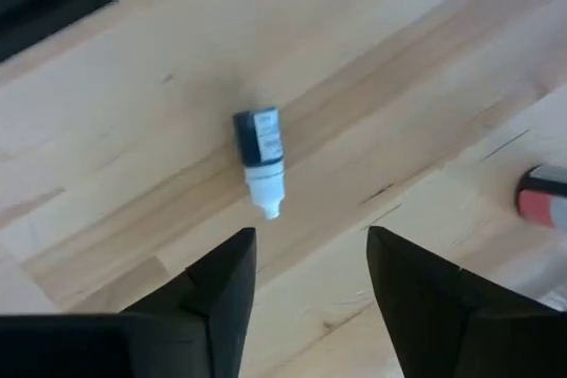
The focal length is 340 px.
gripper advance needed to reach the small white-capped bottle located at (257, 122) (cm): 4.4
the small white-capped bottle located at (257, 122) lateral side relative to the gripper: left
